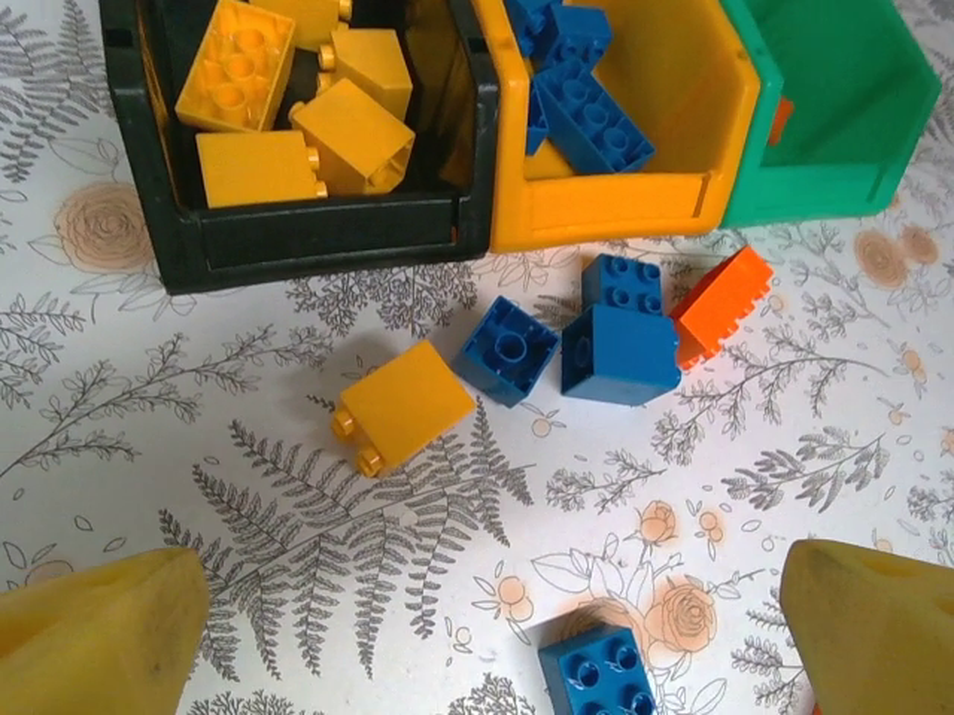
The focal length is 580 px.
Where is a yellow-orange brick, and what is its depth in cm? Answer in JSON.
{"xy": [404, 407], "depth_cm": 20.3}
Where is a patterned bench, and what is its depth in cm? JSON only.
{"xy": [225, 493], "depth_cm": 20.6}
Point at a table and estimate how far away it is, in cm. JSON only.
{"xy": [181, 449], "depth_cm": 20.6}
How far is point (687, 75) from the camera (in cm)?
26.8
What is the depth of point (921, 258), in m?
0.364
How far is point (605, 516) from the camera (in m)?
0.245
